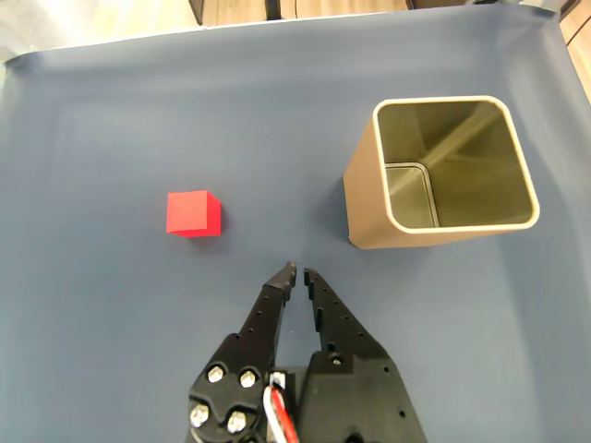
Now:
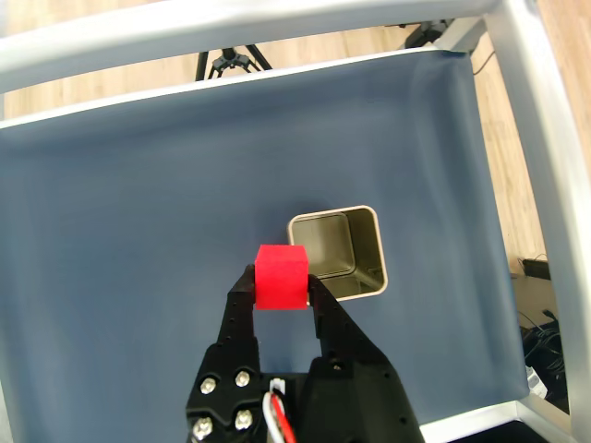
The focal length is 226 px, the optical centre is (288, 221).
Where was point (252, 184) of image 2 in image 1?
[306, 161]
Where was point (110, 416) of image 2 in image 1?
out of view
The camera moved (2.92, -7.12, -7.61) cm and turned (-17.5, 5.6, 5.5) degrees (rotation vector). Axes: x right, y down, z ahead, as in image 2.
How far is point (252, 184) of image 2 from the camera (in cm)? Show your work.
Match in image 1: (306, 161)
Lens distortion: small
With the camera's turn undone = (306, 161) rotated by (17.5, -5.6, -5.5) degrees = (274, 77)
Shift in y = 77 - 184 = -107 px
Pixels from centre = 77 - 221 = -144 px
Depth = (focal length · move down - pixels from centre · move ahead) / shift = (226 · (-7.12) - (-144) · (-7.61)) / (-107) = (-1609.12 - 1095.84) / (-107) = -2704.96 / (-107) = 25.3 cm
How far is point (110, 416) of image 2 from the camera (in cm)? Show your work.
Match in image 1: out of view, so can't triangulate
Estimated depth ≈ 23.9 cm
